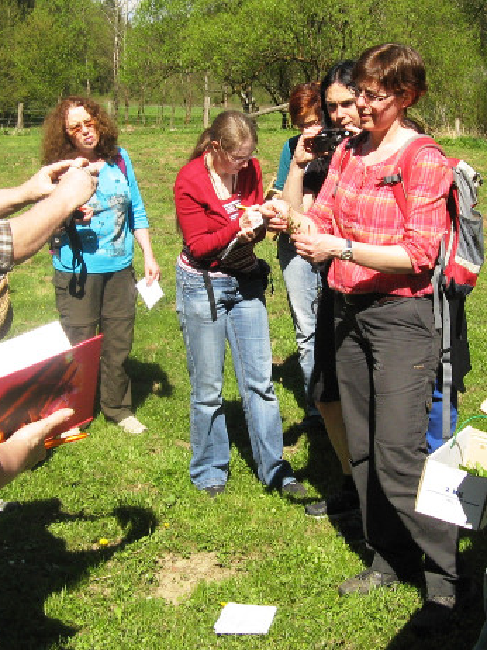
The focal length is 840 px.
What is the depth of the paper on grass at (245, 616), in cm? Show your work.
Opposite edges: (217, 619), (274, 619)
True size ≈ 25.1 cm
Size in the image = 274 - 217 = 57 px
Depth = focal length × true size / size in the image = 840 × 25.1 / 57 = 369.9 cm
